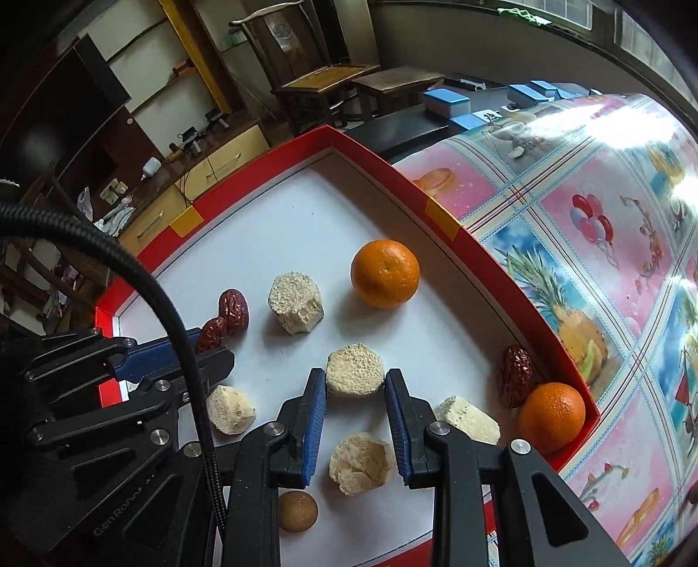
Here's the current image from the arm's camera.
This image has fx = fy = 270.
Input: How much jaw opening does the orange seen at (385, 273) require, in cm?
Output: About 3.3 centimetres.
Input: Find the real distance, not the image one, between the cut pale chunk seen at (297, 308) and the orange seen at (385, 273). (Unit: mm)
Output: They're about 45 millimetres apart.
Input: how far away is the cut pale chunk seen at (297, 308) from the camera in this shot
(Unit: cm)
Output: Its depth is about 12.8 centimetres.
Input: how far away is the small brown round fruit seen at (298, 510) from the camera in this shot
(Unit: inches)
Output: Depth: 3.8 inches.
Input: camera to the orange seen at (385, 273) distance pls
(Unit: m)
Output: Its depth is about 0.119 metres.
